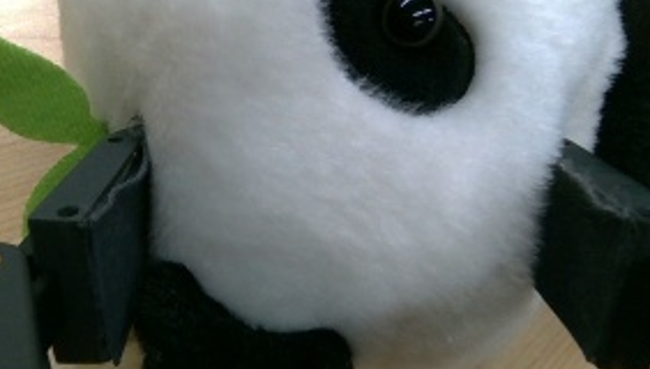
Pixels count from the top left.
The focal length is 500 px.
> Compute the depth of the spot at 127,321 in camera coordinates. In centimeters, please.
7.6 cm.
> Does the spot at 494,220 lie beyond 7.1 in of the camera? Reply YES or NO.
NO
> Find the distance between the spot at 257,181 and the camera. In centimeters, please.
About 7.0 cm.
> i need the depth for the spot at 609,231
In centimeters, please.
The depth is 6.9 cm.
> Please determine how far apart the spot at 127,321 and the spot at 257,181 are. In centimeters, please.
I'd say 3.0 cm.
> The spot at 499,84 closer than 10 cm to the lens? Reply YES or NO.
YES
